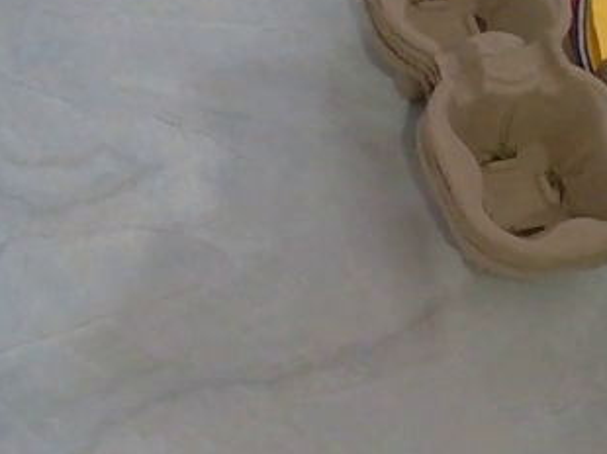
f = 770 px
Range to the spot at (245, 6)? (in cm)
It's 45.3 centimetres away.

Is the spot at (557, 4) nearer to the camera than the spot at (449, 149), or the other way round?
The spot at (449, 149) is nearer.

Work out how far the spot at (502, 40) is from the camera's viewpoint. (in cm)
38.0 centimetres, roughly.

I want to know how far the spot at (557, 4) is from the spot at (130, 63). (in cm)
22.4 centimetres or so.

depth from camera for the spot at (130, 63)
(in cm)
That's 42.3 centimetres.

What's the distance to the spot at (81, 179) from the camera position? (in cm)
38.4 centimetres.

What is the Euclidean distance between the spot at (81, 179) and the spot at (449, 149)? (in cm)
Close to 17.5 centimetres.

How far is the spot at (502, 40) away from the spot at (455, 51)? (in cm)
I get 2.6 centimetres.

